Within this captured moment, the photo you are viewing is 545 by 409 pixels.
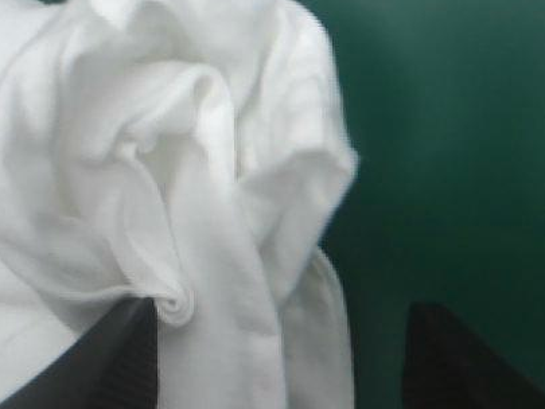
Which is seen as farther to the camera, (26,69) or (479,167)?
(479,167)

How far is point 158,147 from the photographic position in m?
0.120

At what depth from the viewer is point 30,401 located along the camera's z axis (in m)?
0.085

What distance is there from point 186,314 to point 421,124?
2.58 inches

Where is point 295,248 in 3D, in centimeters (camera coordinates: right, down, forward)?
(0.4, 0.8, 12.4)

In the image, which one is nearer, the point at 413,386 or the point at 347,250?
the point at 413,386

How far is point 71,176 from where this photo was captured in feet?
0.383

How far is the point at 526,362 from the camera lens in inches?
5.81

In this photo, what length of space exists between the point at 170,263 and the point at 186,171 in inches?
0.67

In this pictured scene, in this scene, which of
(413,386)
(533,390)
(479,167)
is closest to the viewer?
(533,390)

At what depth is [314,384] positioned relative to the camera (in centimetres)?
15.2

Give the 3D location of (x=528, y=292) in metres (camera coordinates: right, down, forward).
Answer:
(0.055, 0.019, 0.145)

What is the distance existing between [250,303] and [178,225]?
0.019 m

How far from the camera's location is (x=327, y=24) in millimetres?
147

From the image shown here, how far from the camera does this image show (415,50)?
0.142 metres

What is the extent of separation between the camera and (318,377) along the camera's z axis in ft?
0.498

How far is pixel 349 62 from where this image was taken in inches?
5.80

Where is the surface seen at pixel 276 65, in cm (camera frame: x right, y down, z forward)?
(0.1, -2.5, 11.9)

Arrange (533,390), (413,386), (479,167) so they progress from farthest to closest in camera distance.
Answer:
(479,167)
(413,386)
(533,390)

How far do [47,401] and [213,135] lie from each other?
0.172 feet

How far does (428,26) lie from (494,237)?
48mm

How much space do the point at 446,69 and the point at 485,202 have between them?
1.18 inches
